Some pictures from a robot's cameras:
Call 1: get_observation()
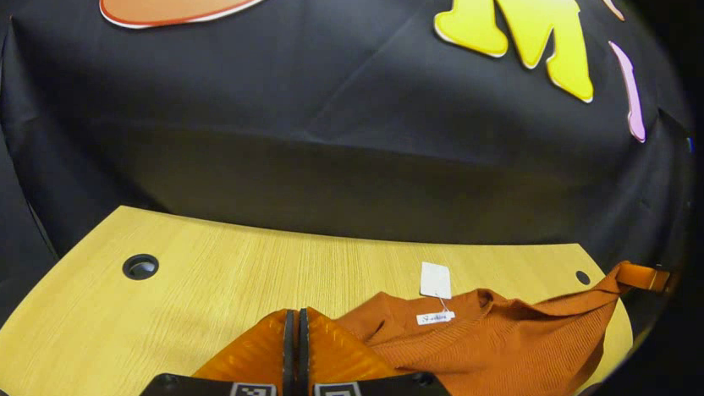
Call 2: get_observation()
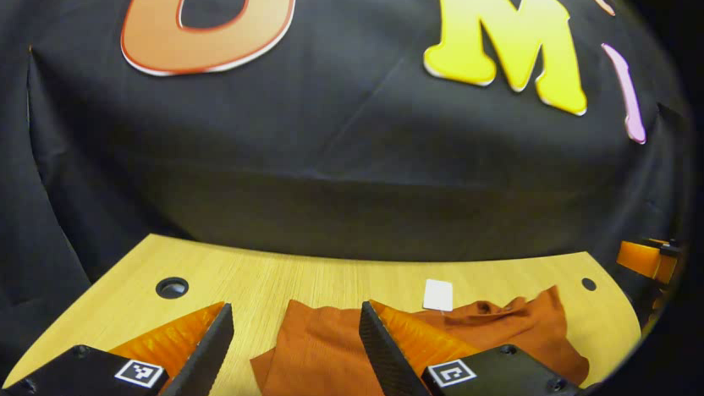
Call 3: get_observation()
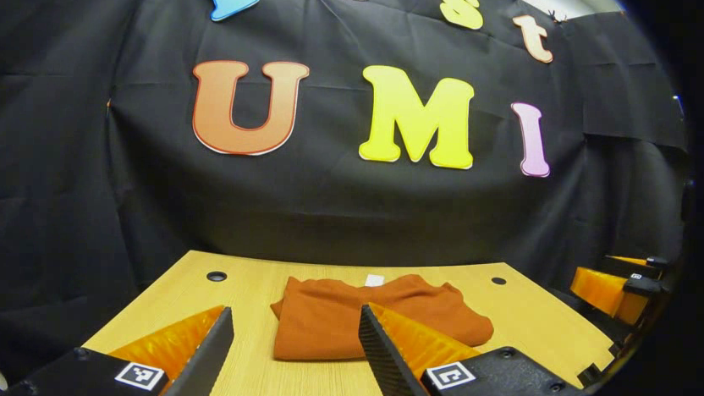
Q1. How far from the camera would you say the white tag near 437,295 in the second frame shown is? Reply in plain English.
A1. In camera coordinates, the white tag near 437,295 in the second frame shown has a depth of 14.7 inches.

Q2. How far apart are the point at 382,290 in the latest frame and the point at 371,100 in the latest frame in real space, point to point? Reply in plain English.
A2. Taking depth into account, the point at 382,290 in the latest frame and the point at 371,100 in the latest frame are 21.8 inches apart.

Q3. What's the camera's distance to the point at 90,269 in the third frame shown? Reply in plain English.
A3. Looking through the camera, the point at 90,269 in the third frame shown is about 18.8 inches away.

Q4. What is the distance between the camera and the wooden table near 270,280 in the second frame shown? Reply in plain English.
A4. The estimated depth of the wooden table near 270,280 in the second frame shown from the camera is 14.3 inches.

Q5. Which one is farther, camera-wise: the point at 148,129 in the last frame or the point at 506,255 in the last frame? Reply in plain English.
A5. Given the point at 148,129 in the last frame and the point at 506,255 in the last frame, the farther one from the lens is the point at 506,255 in the last frame.

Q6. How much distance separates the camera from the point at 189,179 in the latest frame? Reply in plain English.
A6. The distance between the lens and the point at 189,179 in the latest frame is 24.9 inches.

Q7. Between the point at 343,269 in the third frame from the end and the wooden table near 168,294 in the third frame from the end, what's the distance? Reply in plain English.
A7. distance from the point at 343,269 in the third frame from the end to the wooden table near 168,294 in the third frame from the end is roughly 8.7 inches

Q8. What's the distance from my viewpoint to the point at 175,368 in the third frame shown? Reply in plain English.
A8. The camera is separated from the point at 175,368 in the third frame shown by 2.5 inches.

